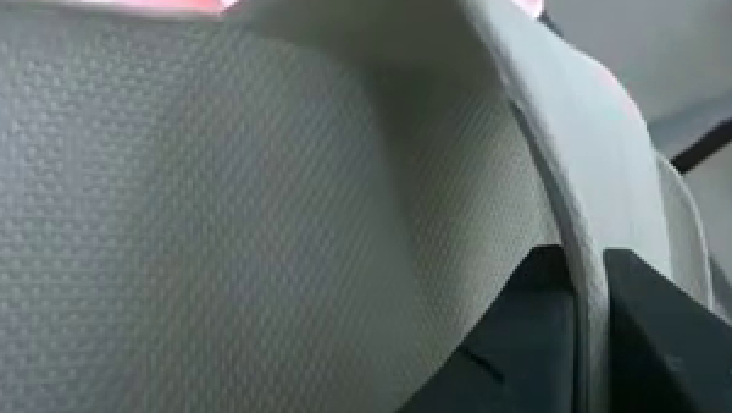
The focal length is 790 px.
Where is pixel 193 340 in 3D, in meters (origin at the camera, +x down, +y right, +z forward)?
(0.016, -0.020, 0.105)

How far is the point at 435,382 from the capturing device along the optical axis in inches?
2.74

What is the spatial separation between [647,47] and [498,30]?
82.72 inches

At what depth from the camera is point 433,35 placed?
0.116 meters

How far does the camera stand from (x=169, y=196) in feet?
0.355

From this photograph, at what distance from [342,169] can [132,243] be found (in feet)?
0.097

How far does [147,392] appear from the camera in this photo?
101mm

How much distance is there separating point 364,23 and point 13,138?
1.84 inches

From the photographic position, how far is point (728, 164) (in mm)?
1930

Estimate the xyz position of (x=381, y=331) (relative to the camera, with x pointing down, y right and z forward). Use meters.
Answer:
(0.017, 0.003, 0.116)

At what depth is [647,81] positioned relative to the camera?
6.414 feet

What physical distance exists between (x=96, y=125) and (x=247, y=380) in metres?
0.037

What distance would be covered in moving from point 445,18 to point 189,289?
1.96 inches

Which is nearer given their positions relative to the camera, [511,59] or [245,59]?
[511,59]

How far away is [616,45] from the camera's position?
77.84 inches

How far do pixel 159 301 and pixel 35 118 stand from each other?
0.026 meters

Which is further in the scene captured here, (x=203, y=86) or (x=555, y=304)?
(x=203, y=86)

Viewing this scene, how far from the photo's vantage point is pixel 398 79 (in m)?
0.122

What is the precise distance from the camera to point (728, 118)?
0.289 m

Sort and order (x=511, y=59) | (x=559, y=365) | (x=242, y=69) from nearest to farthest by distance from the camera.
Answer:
(x=559, y=365)
(x=511, y=59)
(x=242, y=69)

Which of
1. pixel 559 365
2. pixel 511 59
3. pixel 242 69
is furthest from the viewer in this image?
pixel 242 69

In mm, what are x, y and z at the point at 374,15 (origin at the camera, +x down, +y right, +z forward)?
(-28, 1, 116)

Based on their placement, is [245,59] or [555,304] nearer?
[555,304]
